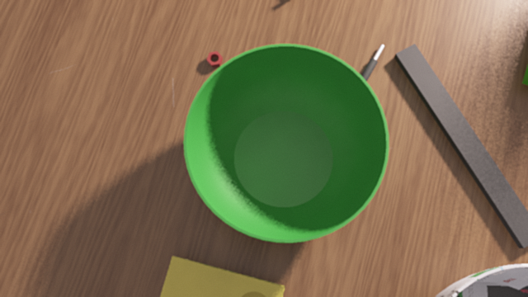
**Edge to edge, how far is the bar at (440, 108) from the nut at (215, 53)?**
0.162 meters

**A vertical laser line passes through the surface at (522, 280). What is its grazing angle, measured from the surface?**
12°

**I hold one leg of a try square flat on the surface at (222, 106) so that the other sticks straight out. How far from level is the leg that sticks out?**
30°

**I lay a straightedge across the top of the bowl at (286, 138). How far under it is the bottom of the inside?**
0.069 meters

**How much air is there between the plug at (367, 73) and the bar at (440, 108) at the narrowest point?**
0.012 meters

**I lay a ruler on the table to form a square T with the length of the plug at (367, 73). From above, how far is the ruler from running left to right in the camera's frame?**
32°

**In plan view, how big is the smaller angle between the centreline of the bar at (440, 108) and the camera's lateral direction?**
61°

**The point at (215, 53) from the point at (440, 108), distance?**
0.212 meters

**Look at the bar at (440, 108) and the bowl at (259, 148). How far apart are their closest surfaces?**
0.073 meters

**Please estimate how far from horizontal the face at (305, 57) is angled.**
85°

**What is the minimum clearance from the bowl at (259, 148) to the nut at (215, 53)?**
0.044 meters

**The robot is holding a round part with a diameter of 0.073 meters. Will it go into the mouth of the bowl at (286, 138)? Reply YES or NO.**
YES

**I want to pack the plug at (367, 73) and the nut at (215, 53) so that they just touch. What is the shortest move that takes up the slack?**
0.129 meters

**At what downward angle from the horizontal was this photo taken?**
76°

